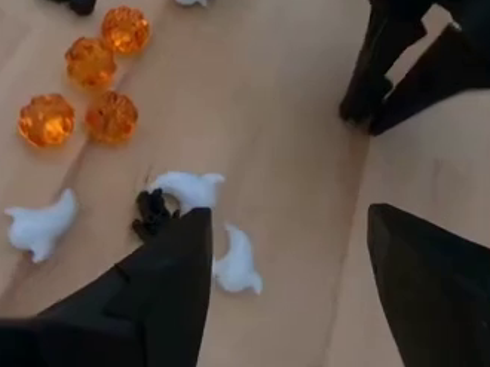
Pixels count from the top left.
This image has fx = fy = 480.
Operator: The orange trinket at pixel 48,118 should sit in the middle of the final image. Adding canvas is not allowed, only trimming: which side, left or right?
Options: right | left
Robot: right
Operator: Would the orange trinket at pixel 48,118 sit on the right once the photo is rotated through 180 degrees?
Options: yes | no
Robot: yes
